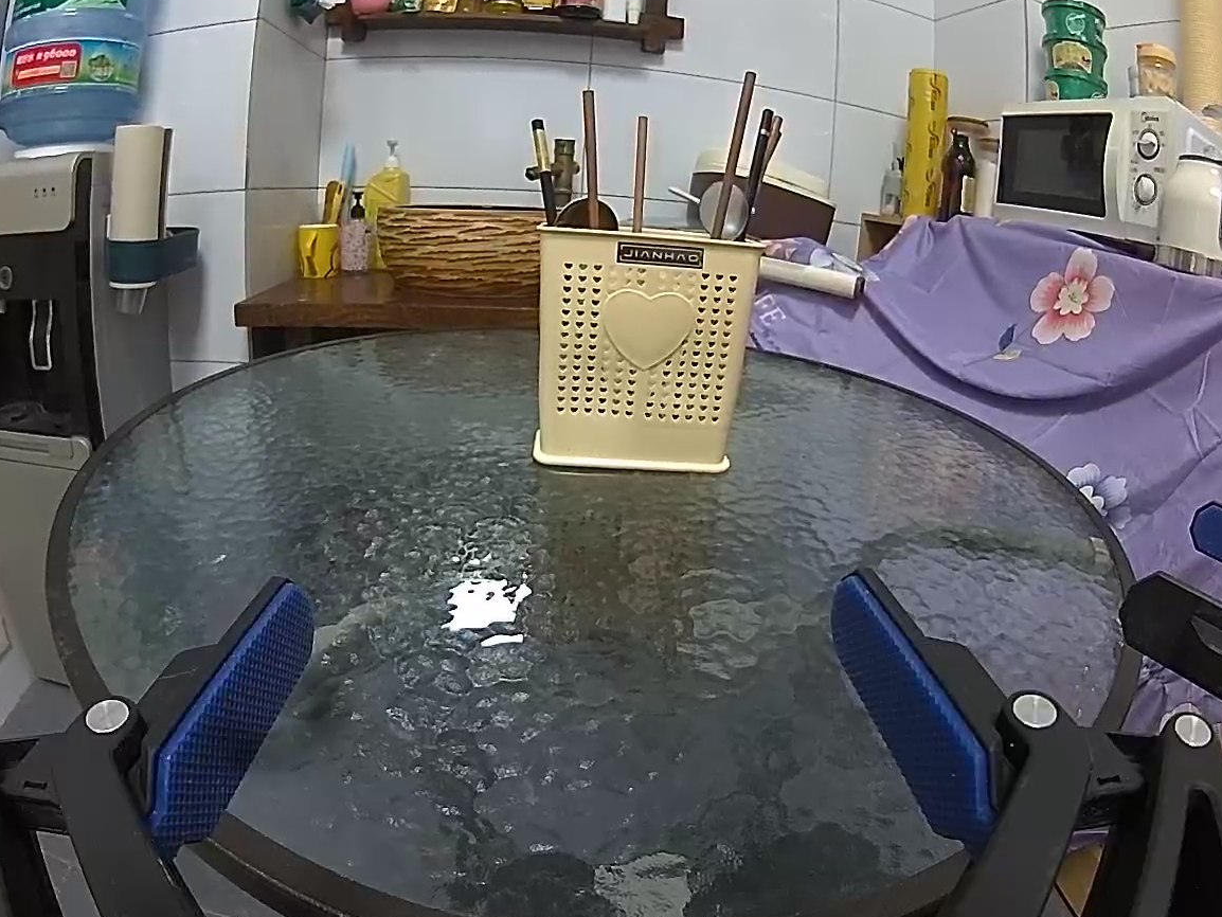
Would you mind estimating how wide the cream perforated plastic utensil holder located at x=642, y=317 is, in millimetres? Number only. 130
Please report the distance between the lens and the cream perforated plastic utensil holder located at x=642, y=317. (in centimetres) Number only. 39.8
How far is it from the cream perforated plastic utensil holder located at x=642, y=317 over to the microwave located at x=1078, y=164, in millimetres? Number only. 998
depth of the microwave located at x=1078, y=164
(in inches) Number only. 32.4
